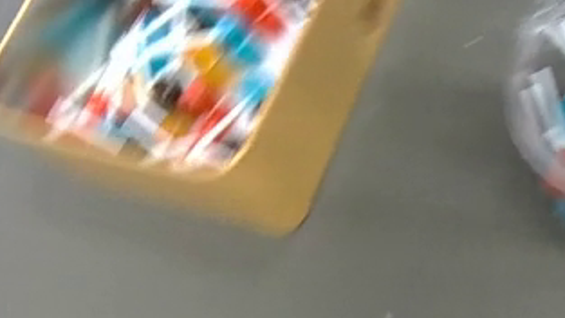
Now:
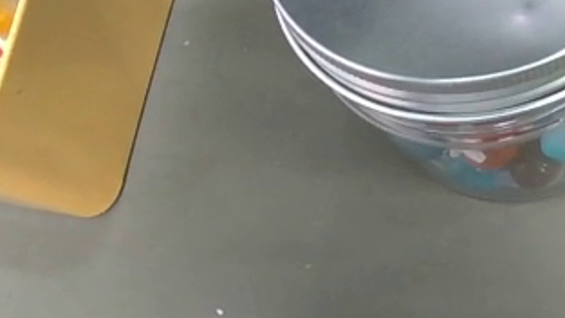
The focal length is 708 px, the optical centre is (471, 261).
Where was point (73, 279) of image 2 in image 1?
[254, 284]
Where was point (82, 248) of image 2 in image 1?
[265, 260]
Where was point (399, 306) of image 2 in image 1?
out of view
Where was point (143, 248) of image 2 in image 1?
[321, 264]
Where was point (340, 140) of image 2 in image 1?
[502, 194]
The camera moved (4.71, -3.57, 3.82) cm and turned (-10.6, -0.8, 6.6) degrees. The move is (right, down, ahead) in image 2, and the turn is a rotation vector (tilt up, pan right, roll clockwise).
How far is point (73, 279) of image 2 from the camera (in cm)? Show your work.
Match in image 1: (254, 284)
Lens distortion: small
Corrected for the turn = (254, 284) rotated by (10.6, 0.8, -6.6) degrees = (260, 177)
Disparity in x = 260 − 73 = 187 px
Pixels from centre = 260 − 471 = -211 px
Depth = (focal length × move right − pixels from centre × move ahead) ÷ disparity = (708 × 4.71 − (-211) × 3.82) ÷ 187 = (3334.68 − (-806.02)) ÷ 187 = 4140.7 ÷ 187 = 22.1 cm
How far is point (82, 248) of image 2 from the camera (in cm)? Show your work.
Match in image 1: (265, 260)
Lens distortion: small
Corrected for the turn = (265, 260) rotated by (10.6, 0.8, -6.6) degrees = (266, 152)
Disparity in x = 266 − 82 = 184 px
Pixels from centre = 266 − 471 = -205 px
Depth = (focal length × move right − pixels from centre × move ahead) ÷ disparity = (708 × 4.71 − (-205) × 3.82) ÷ 184 = (3334.68 − (-783.1)) ÷ 184 = 4117.78 ÷ 184 = 22.4 cm
